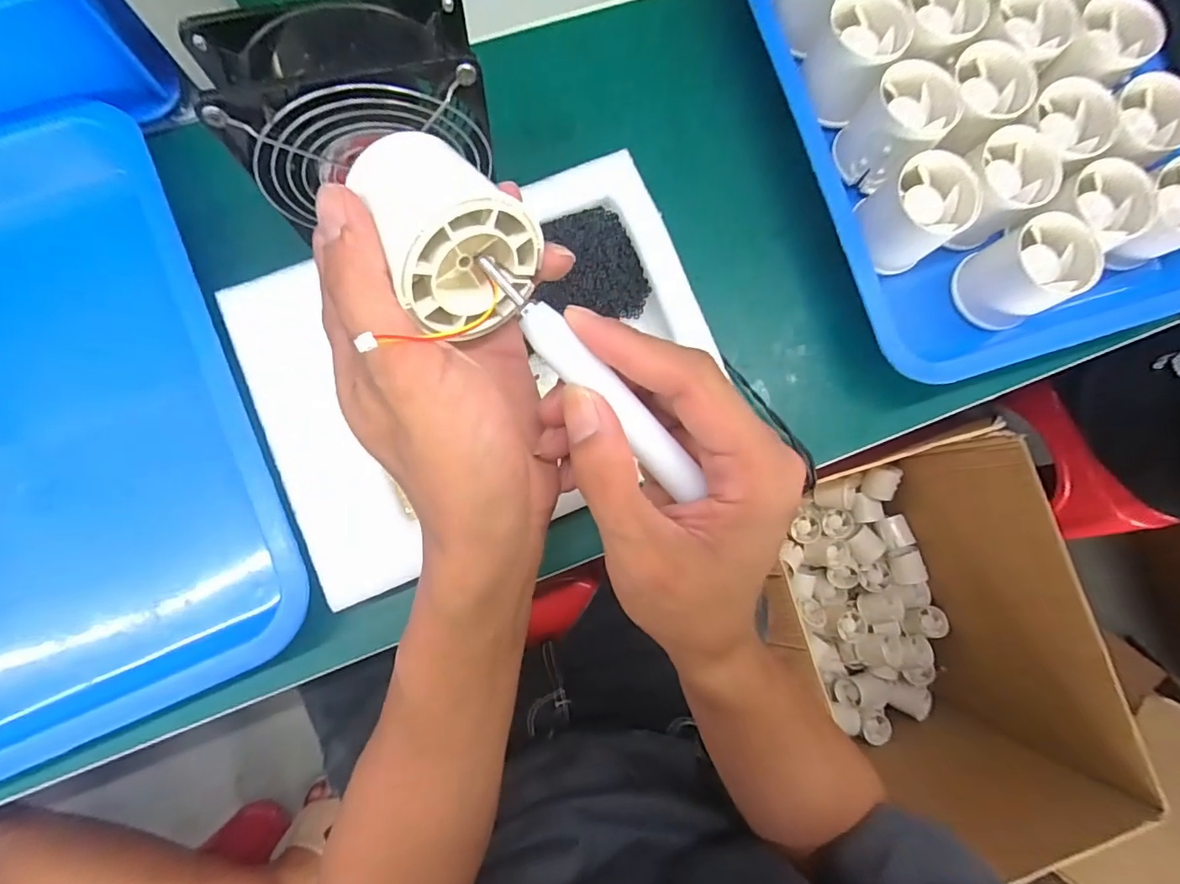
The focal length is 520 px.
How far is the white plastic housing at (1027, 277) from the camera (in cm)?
32.0
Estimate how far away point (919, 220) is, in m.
0.296
